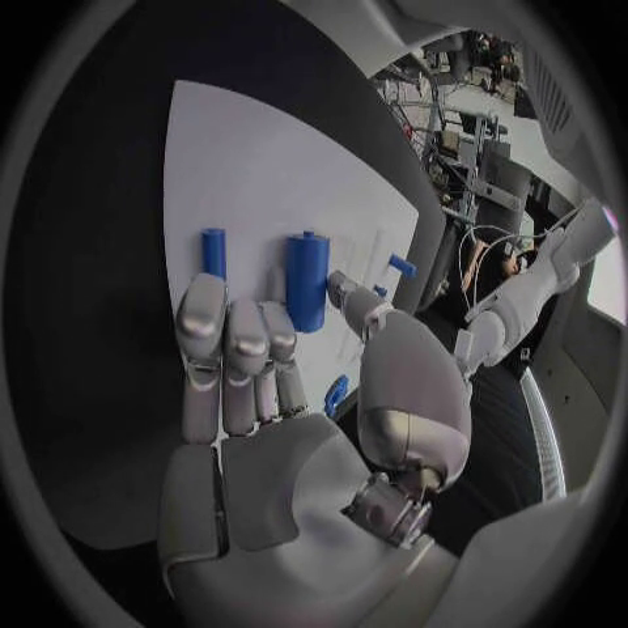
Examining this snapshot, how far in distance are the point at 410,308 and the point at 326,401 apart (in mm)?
422

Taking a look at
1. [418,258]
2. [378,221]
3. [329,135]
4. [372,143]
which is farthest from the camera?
[418,258]

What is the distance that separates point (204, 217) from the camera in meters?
0.089

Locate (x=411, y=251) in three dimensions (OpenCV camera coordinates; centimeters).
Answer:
(23.4, -11.5, 35.6)

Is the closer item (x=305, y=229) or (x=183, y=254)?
(x=183, y=254)

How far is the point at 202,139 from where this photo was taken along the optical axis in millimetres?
68

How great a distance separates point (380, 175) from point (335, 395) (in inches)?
12.38

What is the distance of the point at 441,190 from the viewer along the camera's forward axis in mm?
1058

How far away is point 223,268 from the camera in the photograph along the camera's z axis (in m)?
0.093

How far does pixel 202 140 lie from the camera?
0.069 meters

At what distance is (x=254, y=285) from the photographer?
5.28 inches

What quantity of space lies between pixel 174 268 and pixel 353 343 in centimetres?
28.2

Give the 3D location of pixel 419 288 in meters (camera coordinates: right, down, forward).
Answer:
(0.393, -0.074, 0.557)

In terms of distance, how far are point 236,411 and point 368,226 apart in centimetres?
20.5

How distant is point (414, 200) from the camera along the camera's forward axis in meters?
0.271

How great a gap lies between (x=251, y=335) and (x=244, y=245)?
0.229ft

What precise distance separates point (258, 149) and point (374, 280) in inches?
8.59

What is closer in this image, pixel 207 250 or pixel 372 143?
pixel 207 250

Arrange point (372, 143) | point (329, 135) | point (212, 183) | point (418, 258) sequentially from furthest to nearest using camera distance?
point (418, 258)
point (372, 143)
point (329, 135)
point (212, 183)

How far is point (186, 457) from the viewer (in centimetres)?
5.6

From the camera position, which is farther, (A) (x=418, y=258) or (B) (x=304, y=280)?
(A) (x=418, y=258)

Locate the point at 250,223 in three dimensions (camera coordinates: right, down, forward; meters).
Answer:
(-0.040, -0.050, 0.111)

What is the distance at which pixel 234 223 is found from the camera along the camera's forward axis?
10.4 cm
